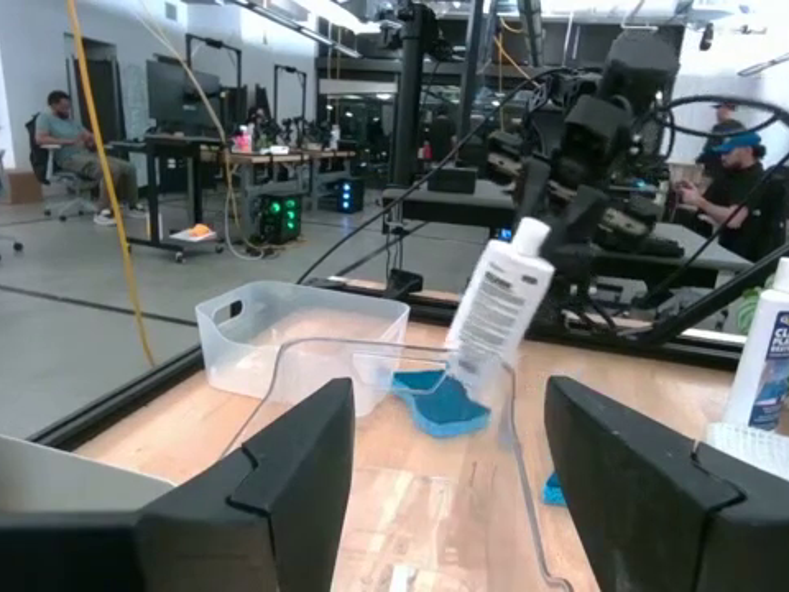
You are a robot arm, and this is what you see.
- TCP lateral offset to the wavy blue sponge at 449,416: Right 3.7 centimeters.
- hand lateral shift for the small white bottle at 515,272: Right 9.4 centimeters.
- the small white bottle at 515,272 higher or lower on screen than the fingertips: Higher.
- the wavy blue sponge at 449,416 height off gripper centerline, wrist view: Down 21.8 centimeters.
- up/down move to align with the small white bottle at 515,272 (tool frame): Down 8.3 centimeters.
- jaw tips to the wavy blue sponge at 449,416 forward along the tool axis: 33.7 centimeters.
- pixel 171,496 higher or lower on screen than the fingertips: Lower.
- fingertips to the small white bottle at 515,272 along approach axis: 36.2 centimeters.
